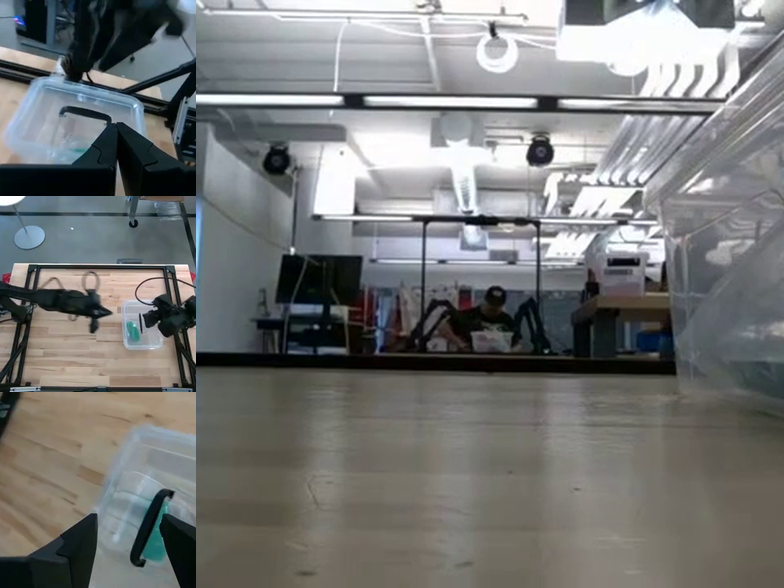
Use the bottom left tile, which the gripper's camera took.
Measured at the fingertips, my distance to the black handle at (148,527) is 89 mm.
